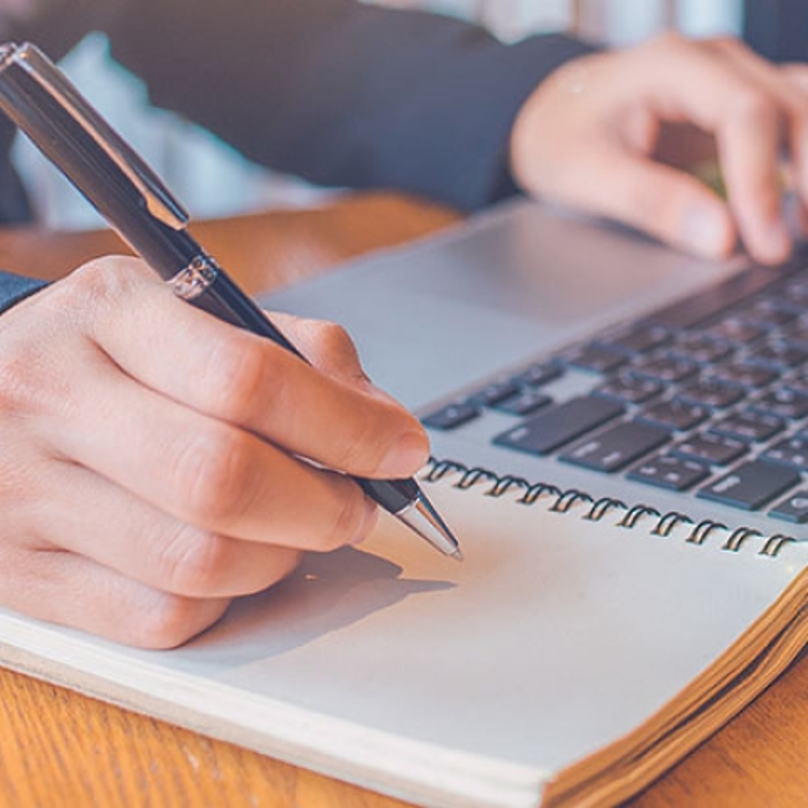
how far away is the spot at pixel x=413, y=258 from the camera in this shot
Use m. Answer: I'd say 0.713 m.
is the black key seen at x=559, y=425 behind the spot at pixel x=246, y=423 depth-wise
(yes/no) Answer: Yes
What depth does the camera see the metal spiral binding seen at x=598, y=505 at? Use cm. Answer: I'd say 47.5 cm.
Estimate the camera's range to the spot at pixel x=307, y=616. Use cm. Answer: It's 43.9 cm away.
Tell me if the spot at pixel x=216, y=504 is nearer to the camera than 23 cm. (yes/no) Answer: No
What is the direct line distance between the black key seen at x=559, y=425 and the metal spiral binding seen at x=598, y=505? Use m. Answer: Around 0.056 m.
